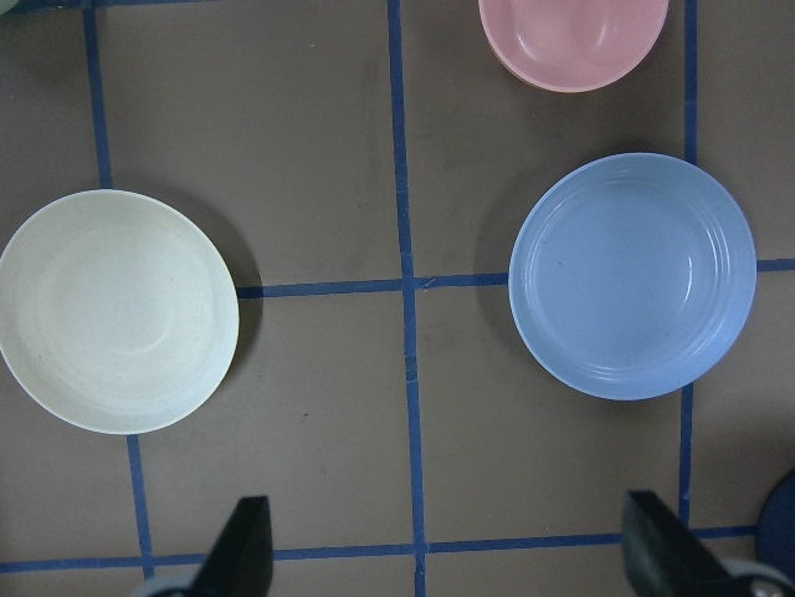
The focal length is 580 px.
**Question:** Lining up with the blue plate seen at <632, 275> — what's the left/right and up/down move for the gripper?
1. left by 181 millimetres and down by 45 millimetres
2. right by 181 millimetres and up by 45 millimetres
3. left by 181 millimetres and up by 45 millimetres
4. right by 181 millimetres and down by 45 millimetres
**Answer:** 2

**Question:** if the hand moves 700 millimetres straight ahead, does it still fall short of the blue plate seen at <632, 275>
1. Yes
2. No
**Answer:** 2

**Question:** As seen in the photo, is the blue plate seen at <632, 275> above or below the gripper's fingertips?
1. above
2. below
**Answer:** 1

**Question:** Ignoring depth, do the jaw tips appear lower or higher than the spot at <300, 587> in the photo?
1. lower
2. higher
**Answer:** 2

